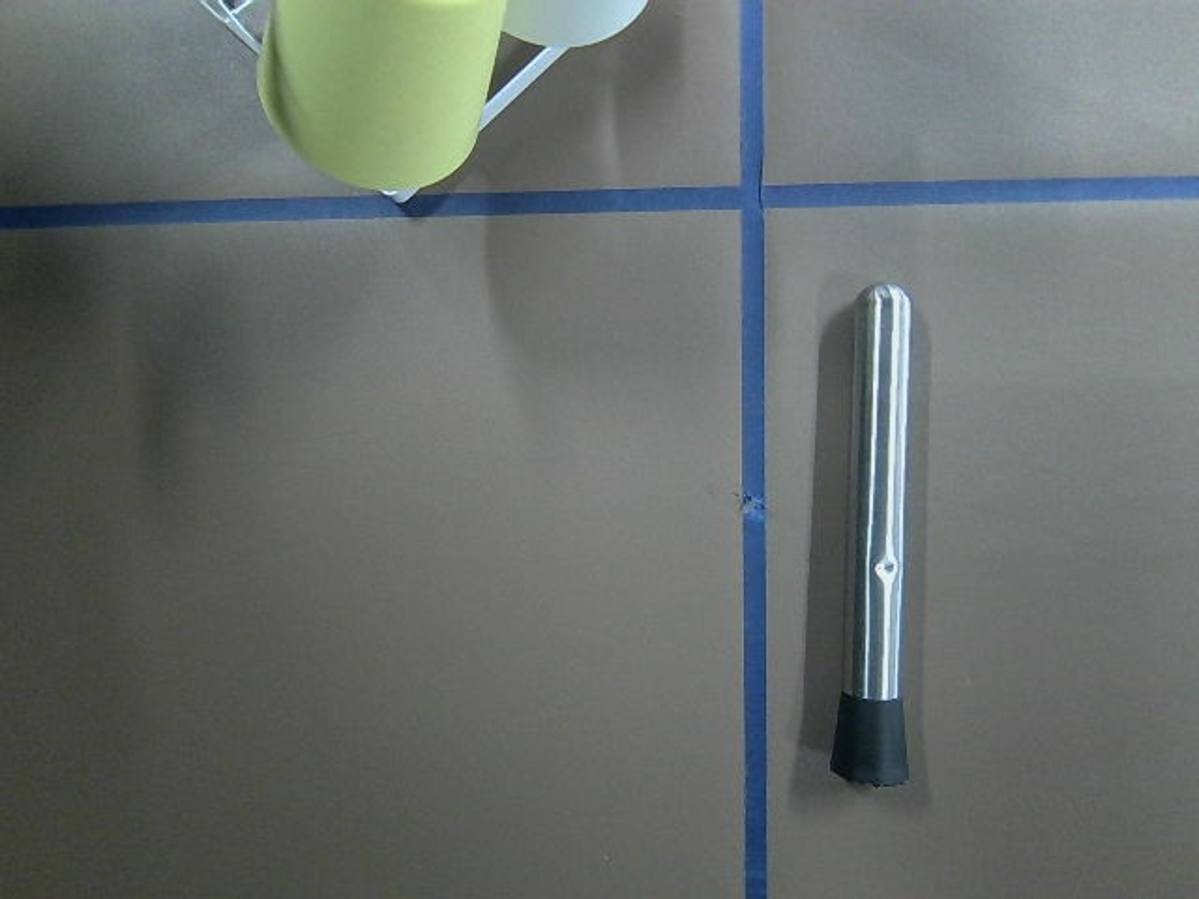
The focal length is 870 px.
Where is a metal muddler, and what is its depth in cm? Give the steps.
Pixel: (879, 527)
Opposite edges: (869, 785), (873, 287)
Apparent size = √((873 − 869)² + (785 − 287)²) = 498 px
Real size ≈ 20.6 cm
Distance from the camera = focal length × real size ÷ apparent size = 870 × 20.6 ÷ 498 = 36.0 cm
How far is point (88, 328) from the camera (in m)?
0.391
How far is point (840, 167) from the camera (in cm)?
37.4
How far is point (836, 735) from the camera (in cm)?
37.3
